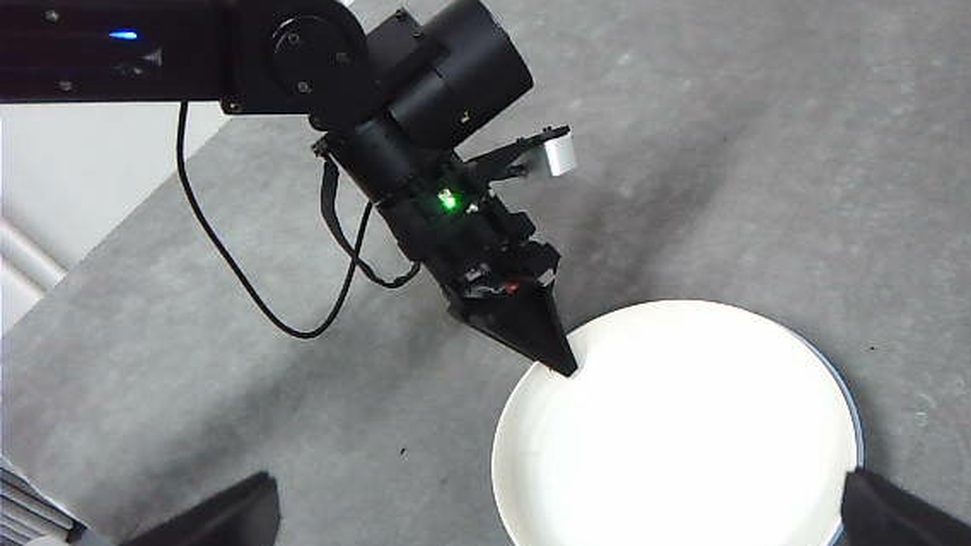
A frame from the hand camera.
Does moving the black arm mount located at <251, 34> to the image centre require decreasing its x-coordinate? Answer in JSON.
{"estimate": "no"}

Moving sideways, through which edge could the black arm mount located at <251, 34> leave the frame only after the longer trip: left or right? Answer in JSON.
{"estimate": "right"}

